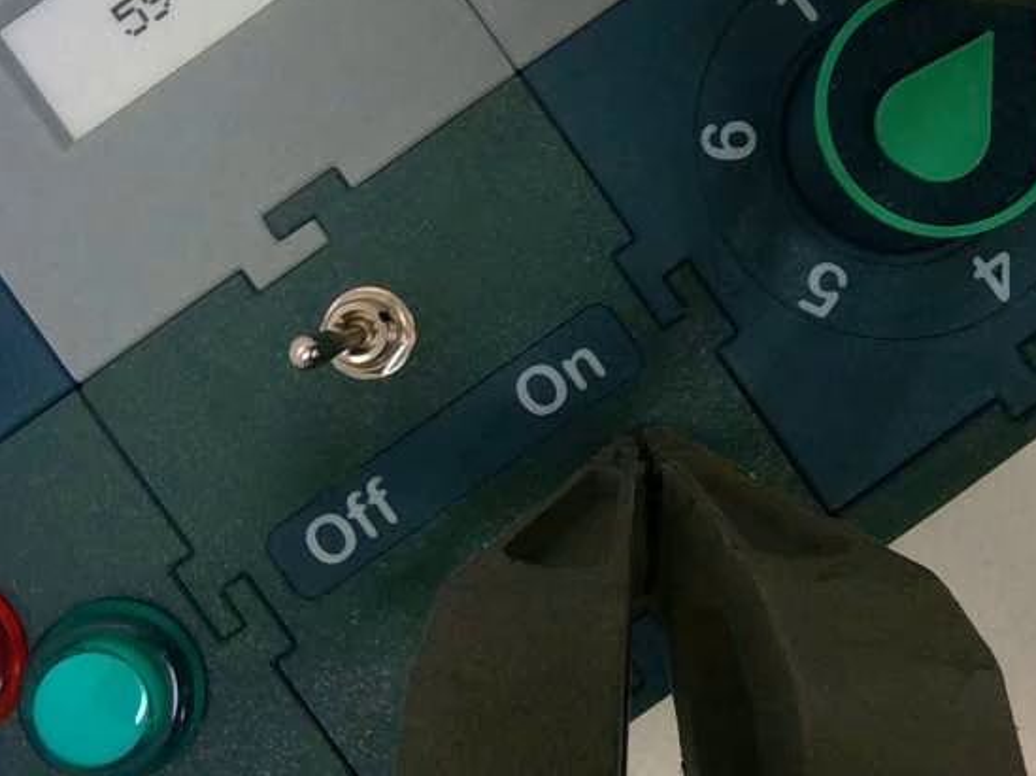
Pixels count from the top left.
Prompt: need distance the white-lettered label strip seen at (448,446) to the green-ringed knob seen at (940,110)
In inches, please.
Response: 4.0 inches

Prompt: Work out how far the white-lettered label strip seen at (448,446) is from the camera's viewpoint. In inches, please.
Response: 5.9 inches

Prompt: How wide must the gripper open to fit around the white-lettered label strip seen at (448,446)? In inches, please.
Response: 0.6 inches

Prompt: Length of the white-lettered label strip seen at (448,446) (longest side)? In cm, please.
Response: 7.7 centimetres

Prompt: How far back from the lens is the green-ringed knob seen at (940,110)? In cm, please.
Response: 12.8 centimetres

